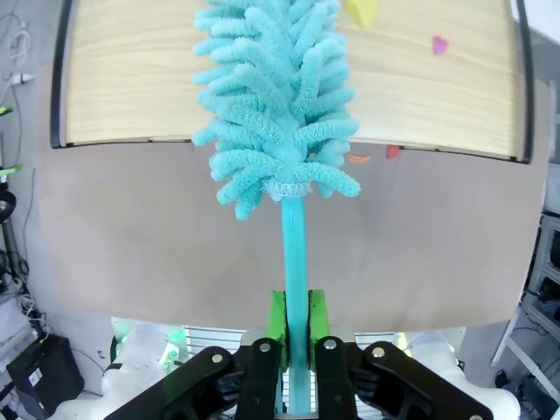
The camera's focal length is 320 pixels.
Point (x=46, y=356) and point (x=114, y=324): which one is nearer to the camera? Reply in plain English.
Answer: Out of point (x=46, y=356) and point (x=114, y=324), closest to the camera is point (x=114, y=324).
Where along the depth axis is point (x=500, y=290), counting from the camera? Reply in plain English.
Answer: The camera is separated from point (x=500, y=290) by 24.3 in.
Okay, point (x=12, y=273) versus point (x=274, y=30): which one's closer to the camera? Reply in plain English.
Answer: The nearer to the camera, of point (x=12, y=273) and point (x=274, y=30), is point (x=274, y=30).
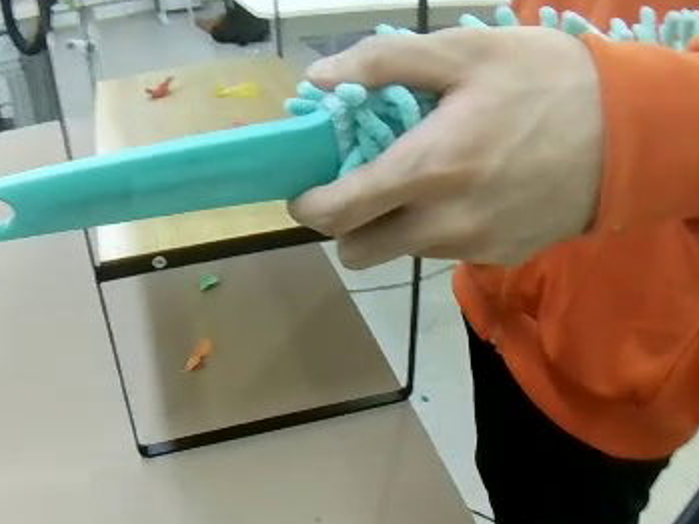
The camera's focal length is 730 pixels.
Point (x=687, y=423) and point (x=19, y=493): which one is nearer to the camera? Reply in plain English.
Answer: Out of point (x=687, y=423) and point (x=19, y=493), closest to the camera is point (x=19, y=493).
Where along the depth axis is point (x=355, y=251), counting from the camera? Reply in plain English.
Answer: The camera is separated from point (x=355, y=251) by 11.3 in.
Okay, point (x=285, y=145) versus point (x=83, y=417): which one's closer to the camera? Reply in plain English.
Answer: The nearer to the camera, of point (x=285, y=145) and point (x=83, y=417), is point (x=285, y=145).
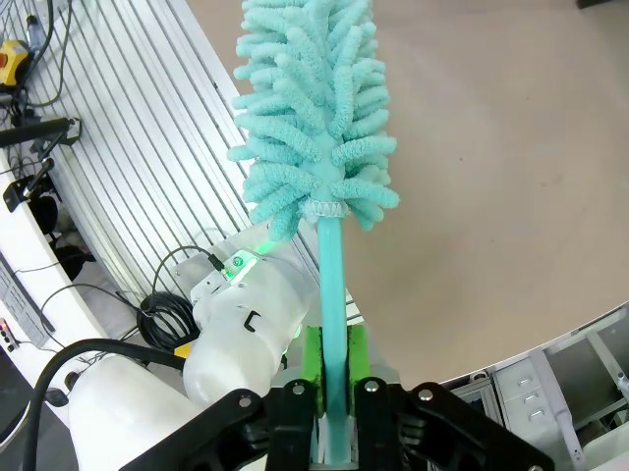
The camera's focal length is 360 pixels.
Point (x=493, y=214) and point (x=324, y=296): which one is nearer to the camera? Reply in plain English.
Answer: Out of point (x=493, y=214) and point (x=324, y=296), closest to the camera is point (x=324, y=296).
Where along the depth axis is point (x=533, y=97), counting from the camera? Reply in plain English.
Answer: The camera is separated from point (x=533, y=97) by 11.8 in.
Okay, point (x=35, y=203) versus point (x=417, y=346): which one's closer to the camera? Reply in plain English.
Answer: The nearer to the camera, of point (x=35, y=203) and point (x=417, y=346), is point (x=417, y=346).
